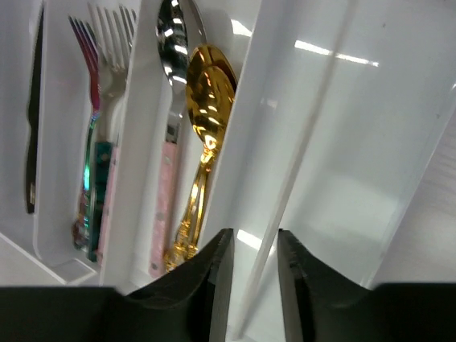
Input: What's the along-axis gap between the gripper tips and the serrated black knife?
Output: ~17.0 cm
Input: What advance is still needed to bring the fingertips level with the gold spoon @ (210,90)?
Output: ~8.8 cm
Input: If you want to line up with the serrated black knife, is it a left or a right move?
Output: Left
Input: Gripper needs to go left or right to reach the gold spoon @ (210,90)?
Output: Left
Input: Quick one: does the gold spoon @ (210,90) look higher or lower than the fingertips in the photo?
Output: Higher
